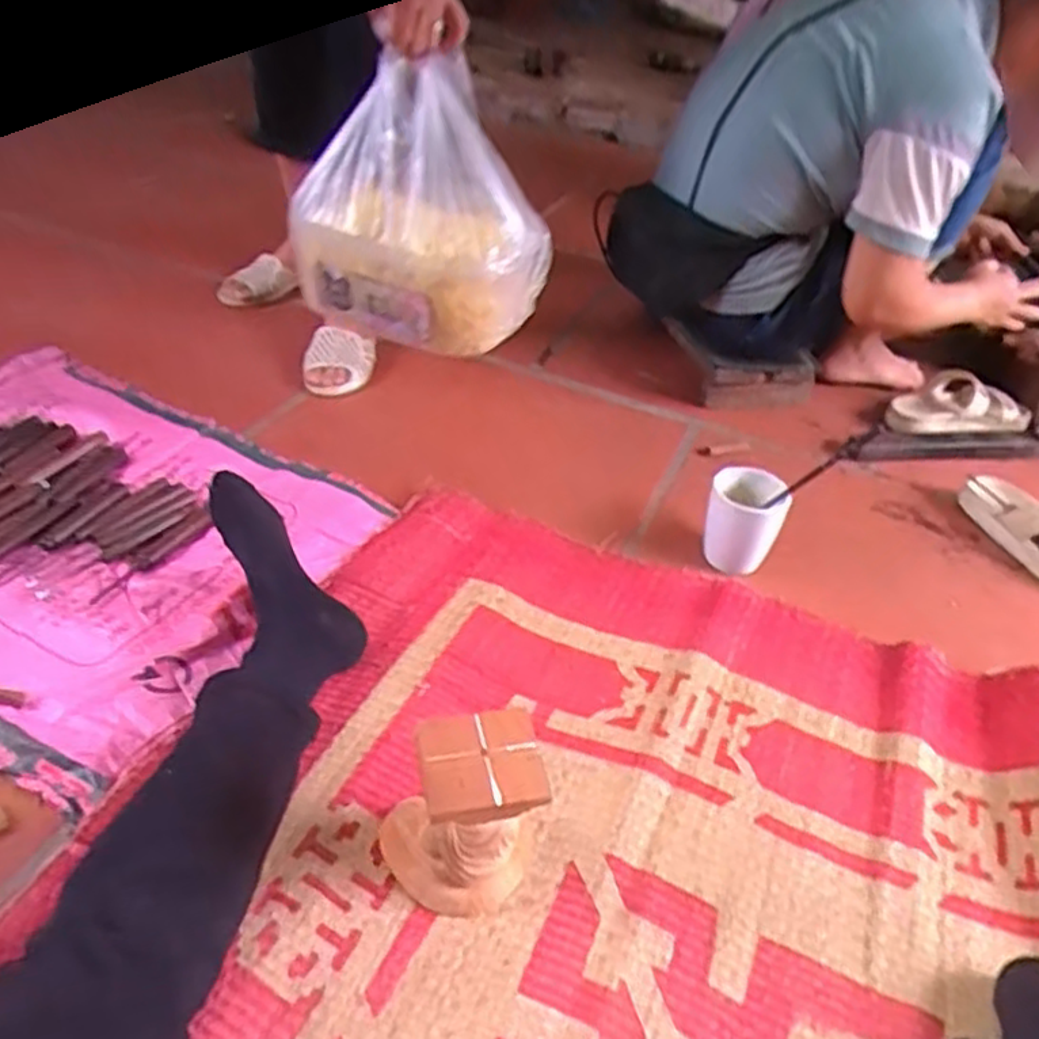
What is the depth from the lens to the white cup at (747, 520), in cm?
99.7
